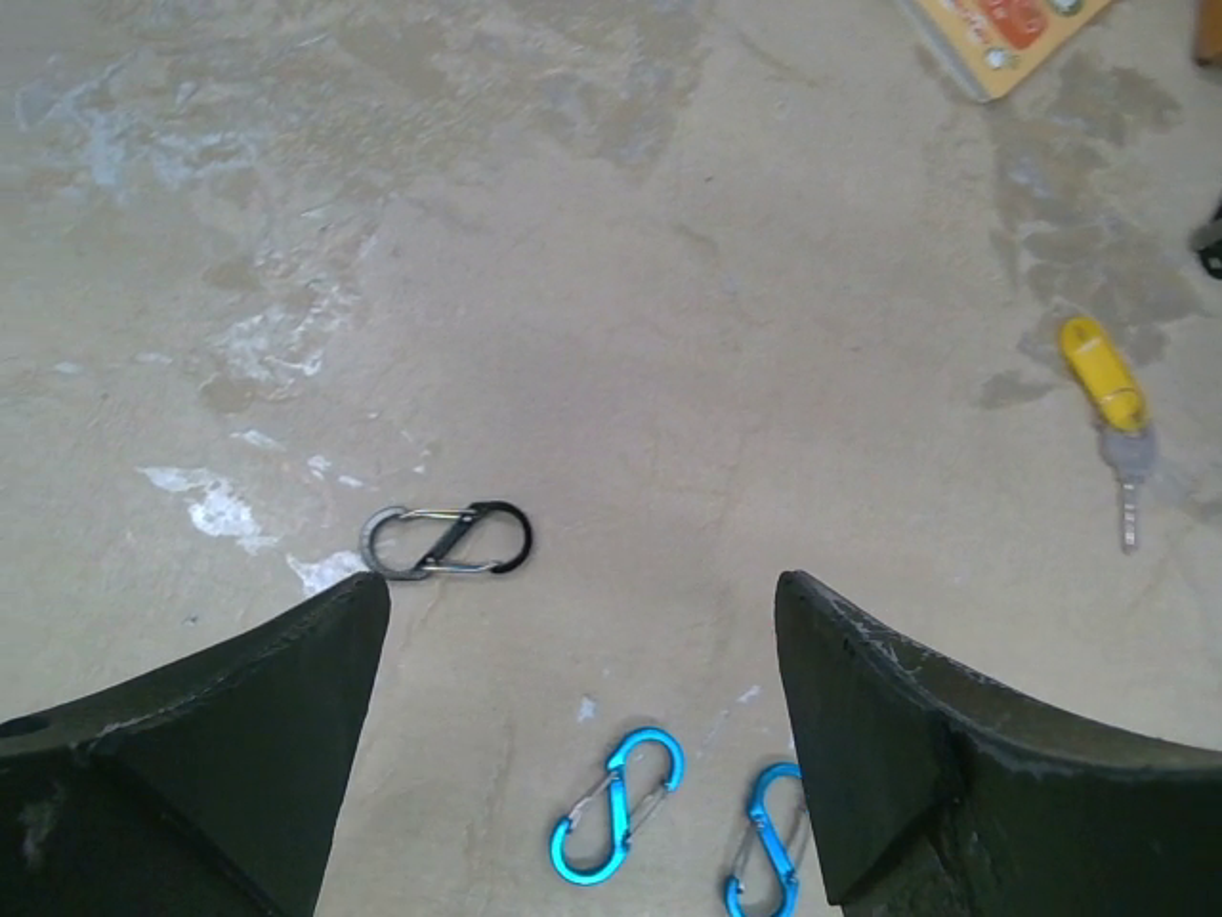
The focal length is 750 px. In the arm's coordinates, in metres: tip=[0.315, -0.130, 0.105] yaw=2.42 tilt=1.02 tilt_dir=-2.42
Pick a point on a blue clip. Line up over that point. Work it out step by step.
Blue clip: at (617, 791)
Where the gripper would land: (532, 593)
Error right in the picture ≈ 0.027 m
Error up in the picture ≈ -0.060 m
Picture right, in the arm's axes = (cos(yaw), sin(yaw)) = (cos(2.42), sin(2.42)) = (-0.751, 0.661)
Picture up, in the arm's axes = (-sin(yaw), cos(yaw)) = (-0.661, -0.751)
Move = error right × picture right + error up × picture up = 0.027 × (-0.751, 0.661) + (-0.060) × (-0.661, -0.751) = (0.019, 0.063) m
Goal = tip + move = (0.315, -0.130) + (0.019, 0.063) = (0.334, -0.067) m
Distance to move = √(0.019² + 0.063²) = 0.066 m
Lined up before moving (within 0.02 m)? 0.066 ≥ 0.02, so no
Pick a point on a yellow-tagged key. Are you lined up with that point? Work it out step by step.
Yellow-tagged key: at (1089, 348)
Where the gripper would land: (532, 593)
Error right in the picture ≈ 0.214 m
Error up in the picture ≈ 0.093 m
Picture right, in the arm's axes = (cos(yaw), sin(yaw)) = (cos(2.42), sin(2.42)) = (-0.751, 0.661)
Picture up, in the arm's axes = (-sin(yaw), cos(yaw)) = (-0.661, -0.751)
Move = error right × picture right + error up × picture up = 0.214 × (-0.751, 0.661) + 0.093 × (-0.661, -0.751) = (-0.222, 0.072) m
Goal = tip + move = (0.315, -0.130) + (-0.222, 0.072) = (0.093, -0.058) m
Distance to move = √((-0.222)² + 0.072²) = 0.233 m
Lined up (within 0.02 m)? 0.233 ≥ 0.02, so no
